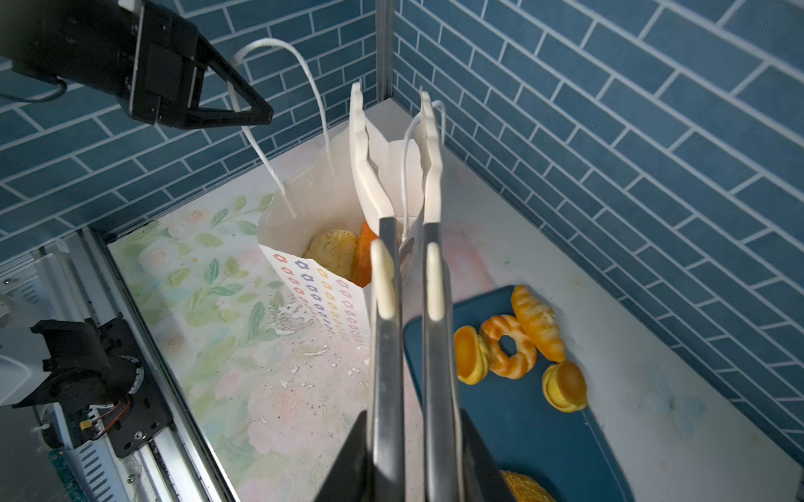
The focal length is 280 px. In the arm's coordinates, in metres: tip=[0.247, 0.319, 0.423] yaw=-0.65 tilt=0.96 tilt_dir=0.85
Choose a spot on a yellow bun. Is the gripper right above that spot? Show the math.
Yellow bun: pixel (333, 246)
Going straight down, the gripper lands at: (406, 425)
Gap right in the image ≈ -0.073 m
Gap up in the image ≈ 0.199 m
Image right, in the arm's axes = (cos(yaw), sin(yaw)) = (cos(-0.65), sin(-0.65)) = (0.796, -0.605)
Image up, in the arm's axes = (-sin(yaw), cos(yaw)) = (0.605, 0.796)
Move = gap right × image right + gap up × image up = -0.073 × (0.796, -0.605) + 0.199 × (0.605, 0.796) = (0.062, 0.203) m
New position = tip + move = (0.247, 0.319) + (0.062, 0.203) = (0.309, 0.522) m
Distance to move = √(0.062² + 0.203²) = 0.212 m
Lined up (within 0.02 m)? 0.212 ≥ 0.02, so no
